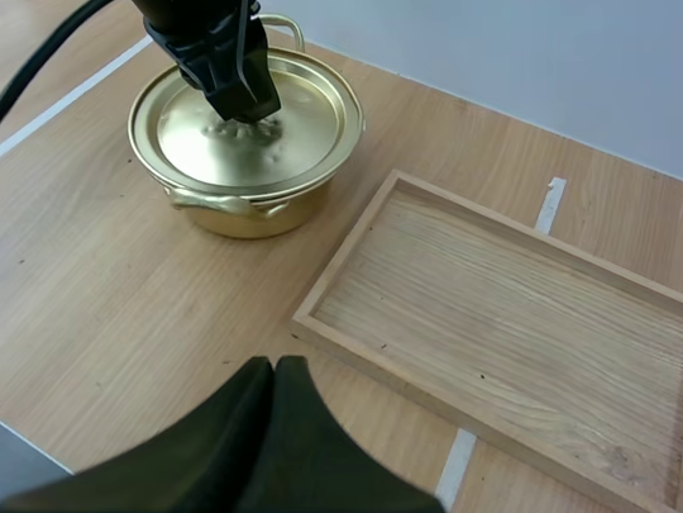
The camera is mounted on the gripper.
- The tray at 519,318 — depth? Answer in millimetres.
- I'd estimate 353 mm.
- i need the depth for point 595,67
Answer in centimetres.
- Around 41.5 cm.
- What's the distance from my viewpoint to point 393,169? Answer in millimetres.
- Looks like 438 mm.
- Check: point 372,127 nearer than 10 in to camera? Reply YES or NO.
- NO.
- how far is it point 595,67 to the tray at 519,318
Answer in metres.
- Just about 0.232 m.
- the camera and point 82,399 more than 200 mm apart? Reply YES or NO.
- YES.
